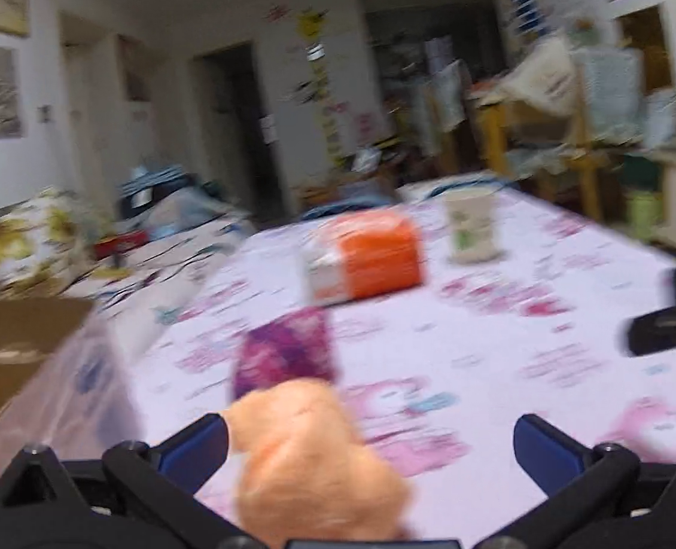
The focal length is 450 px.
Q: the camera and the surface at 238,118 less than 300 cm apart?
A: no
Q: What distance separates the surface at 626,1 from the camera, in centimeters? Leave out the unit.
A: 135.8
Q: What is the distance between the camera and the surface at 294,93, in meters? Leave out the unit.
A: 3.631
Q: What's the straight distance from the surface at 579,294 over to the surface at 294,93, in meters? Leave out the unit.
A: 3.710
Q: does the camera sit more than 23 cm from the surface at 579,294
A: yes
